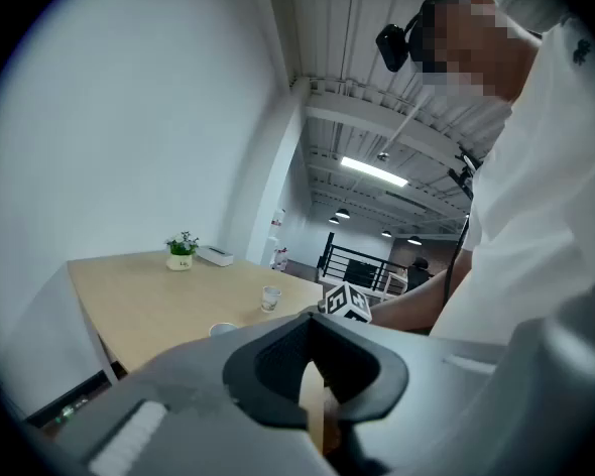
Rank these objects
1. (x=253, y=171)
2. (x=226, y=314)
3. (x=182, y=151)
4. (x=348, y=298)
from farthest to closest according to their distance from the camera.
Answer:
(x=253, y=171) > (x=182, y=151) > (x=226, y=314) > (x=348, y=298)

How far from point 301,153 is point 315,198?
1846 millimetres

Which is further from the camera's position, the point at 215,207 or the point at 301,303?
the point at 215,207

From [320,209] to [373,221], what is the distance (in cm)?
179.9

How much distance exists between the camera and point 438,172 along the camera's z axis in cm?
226.3

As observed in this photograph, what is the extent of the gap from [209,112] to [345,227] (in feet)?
14.815

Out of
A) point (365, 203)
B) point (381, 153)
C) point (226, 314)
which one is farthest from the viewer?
point (365, 203)

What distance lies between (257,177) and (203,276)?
3.590 feet

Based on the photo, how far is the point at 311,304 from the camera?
74.8 cm

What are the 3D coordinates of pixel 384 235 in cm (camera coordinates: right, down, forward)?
(286.8, -7.2, 457.9)

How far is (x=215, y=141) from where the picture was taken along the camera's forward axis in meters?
0.913

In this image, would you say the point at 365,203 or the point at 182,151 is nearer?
the point at 182,151

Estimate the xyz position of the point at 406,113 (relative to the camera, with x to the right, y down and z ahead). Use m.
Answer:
(1.532, -1.759, 1.471)

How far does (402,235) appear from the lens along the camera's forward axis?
4552 mm

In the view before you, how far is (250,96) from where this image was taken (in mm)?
989

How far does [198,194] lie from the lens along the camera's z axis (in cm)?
96.4

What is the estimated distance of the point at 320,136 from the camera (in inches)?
108.86

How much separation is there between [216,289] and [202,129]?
3.193 ft

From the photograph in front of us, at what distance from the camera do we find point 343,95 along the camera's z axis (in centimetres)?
153.2

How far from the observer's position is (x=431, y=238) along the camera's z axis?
4069mm

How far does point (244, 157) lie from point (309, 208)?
356.5cm

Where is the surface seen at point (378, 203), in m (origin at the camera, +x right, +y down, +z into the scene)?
(2.587, -1.108, 4.420)

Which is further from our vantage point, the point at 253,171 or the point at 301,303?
the point at 253,171
